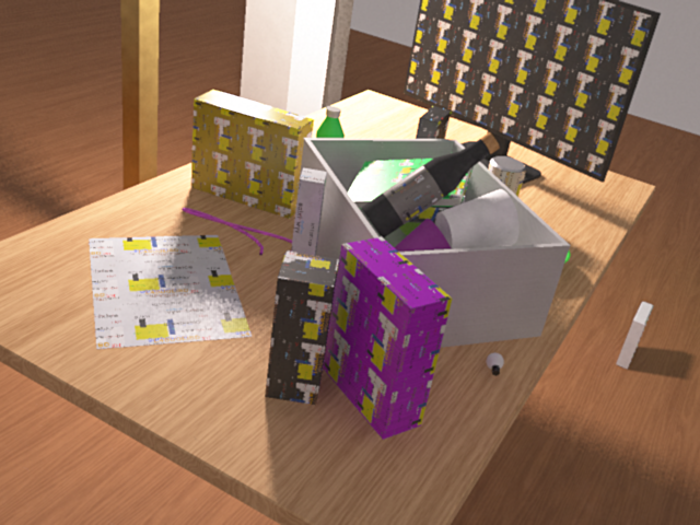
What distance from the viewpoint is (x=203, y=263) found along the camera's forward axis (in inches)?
49.96

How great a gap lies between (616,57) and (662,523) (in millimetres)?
1309

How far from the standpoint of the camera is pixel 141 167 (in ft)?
8.663

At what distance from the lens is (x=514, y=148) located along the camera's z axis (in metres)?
1.940

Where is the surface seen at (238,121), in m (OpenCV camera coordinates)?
(-0.199, -0.253, 1.389)

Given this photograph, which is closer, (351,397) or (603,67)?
(351,397)

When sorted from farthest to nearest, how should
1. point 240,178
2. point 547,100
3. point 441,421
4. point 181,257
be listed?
point 547,100 > point 240,178 > point 181,257 > point 441,421

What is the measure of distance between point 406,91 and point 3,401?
138.1 centimetres

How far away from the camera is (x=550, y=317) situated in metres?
1.270

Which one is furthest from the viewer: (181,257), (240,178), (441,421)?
(240,178)

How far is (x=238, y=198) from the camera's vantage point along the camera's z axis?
1463mm

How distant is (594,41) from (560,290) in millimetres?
545

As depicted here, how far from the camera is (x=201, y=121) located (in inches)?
55.87

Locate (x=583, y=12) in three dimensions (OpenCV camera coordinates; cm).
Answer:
(47.4, -50.8, 153.1)

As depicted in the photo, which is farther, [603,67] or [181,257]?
[603,67]

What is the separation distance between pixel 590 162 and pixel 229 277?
2.735 feet

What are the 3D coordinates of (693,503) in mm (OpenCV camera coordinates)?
(989, 695, 2153)

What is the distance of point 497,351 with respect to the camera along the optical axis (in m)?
1.166

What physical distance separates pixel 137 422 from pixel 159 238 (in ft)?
1.463

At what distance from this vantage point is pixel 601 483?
7.132 ft

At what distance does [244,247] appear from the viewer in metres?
1.329

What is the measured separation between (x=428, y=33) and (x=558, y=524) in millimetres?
1320
